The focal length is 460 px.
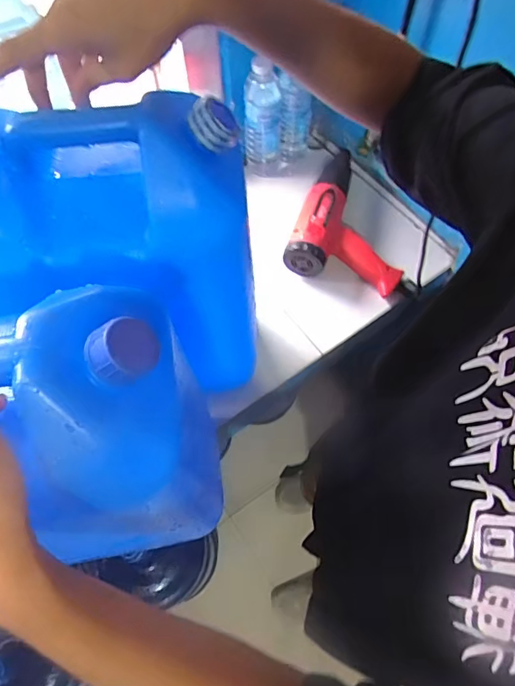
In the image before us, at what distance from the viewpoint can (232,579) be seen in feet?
4.78

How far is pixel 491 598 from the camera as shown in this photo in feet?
0.84

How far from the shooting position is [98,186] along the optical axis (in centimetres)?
40.1

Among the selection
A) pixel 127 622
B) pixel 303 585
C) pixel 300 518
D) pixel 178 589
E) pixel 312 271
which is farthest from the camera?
pixel 300 518

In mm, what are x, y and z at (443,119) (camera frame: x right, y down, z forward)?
(148, -177, 368)

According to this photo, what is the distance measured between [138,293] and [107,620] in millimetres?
213

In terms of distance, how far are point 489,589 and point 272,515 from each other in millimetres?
1346

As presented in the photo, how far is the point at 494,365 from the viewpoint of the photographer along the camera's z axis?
12.17 inches

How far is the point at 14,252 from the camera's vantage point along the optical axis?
376mm

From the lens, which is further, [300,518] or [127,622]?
[300,518]

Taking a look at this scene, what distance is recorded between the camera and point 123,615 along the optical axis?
0.871ft

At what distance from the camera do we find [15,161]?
365 millimetres

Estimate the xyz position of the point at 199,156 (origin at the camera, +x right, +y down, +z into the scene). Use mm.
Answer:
(-46, -148, 370)

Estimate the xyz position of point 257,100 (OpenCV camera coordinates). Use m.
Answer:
(0.001, -0.422, 0.809)

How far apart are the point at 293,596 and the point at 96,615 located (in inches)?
47.31

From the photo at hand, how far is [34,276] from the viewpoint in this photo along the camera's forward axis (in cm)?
38.6

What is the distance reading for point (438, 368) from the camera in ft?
1.44

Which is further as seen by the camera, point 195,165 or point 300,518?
point 300,518

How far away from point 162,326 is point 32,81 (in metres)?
0.21

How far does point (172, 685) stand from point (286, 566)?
4.416 feet

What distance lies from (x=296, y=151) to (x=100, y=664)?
894 millimetres

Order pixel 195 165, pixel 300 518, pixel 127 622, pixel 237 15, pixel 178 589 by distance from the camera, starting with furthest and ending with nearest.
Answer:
pixel 300 518, pixel 178 589, pixel 195 165, pixel 237 15, pixel 127 622

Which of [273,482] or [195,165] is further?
[273,482]
